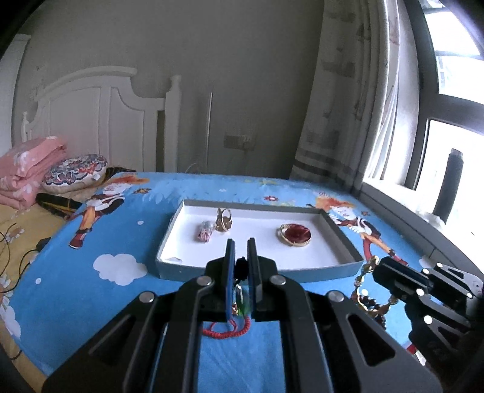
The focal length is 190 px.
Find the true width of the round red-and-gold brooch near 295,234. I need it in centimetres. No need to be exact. 4
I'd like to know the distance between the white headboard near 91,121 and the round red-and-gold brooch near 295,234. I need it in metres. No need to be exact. 1.24
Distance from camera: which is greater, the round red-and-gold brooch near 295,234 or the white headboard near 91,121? white headboard
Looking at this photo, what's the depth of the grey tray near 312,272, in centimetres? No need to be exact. 22
